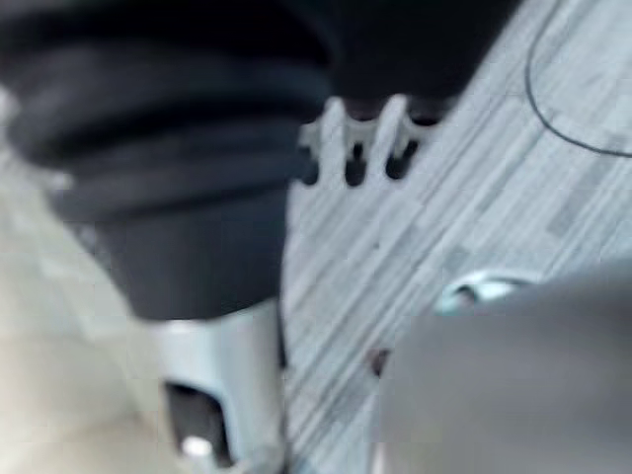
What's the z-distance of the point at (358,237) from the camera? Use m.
0.633 m

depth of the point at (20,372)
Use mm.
392 mm

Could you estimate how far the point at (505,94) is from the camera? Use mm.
607 mm

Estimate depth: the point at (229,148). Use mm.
44 mm

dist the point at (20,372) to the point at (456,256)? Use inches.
27.6 in

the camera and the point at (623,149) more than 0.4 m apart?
yes

